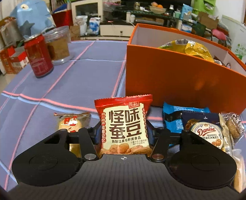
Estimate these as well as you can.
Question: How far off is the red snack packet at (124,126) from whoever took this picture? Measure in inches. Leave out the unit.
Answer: 5.0

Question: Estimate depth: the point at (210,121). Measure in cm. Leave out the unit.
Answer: 12.9

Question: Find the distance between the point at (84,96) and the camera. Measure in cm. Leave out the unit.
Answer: 20.7

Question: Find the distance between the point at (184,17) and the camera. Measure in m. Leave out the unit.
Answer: 1.063

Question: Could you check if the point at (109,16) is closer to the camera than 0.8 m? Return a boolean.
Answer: false

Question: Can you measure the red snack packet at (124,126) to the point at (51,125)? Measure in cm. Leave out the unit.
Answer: 12.6

